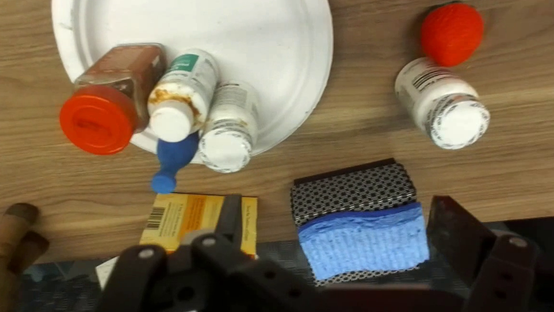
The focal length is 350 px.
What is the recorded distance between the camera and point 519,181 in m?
0.39

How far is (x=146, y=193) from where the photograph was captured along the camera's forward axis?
38.7 centimetres

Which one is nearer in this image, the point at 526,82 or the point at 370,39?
the point at 370,39

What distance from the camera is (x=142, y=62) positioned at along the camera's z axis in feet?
0.84

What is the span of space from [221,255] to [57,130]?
1.015 feet

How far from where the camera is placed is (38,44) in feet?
0.96

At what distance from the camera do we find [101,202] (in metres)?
0.39

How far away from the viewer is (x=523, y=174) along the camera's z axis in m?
0.39

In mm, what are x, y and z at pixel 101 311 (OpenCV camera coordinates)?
(-43, 38, 84)

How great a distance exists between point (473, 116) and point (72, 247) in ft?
1.50

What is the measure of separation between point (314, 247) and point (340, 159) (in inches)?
3.86

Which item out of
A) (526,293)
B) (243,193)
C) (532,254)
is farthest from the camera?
(243,193)

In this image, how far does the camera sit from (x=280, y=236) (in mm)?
430

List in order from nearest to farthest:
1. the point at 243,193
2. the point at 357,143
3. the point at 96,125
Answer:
the point at 96,125, the point at 357,143, the point at 243,193

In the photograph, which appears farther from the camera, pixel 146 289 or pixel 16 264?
pixel 16 264

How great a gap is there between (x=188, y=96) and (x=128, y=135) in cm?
4.7

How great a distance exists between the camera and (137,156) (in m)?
0.36

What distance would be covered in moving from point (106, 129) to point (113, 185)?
0.18 metres

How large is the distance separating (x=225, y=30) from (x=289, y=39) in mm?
53

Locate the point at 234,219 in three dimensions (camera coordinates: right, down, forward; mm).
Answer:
(-16, 24, 131)

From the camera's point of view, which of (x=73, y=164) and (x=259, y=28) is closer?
(x=259, y=28)

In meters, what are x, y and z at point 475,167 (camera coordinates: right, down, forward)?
(0.212, 0.012, 0.378)

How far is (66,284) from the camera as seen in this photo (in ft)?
1.86
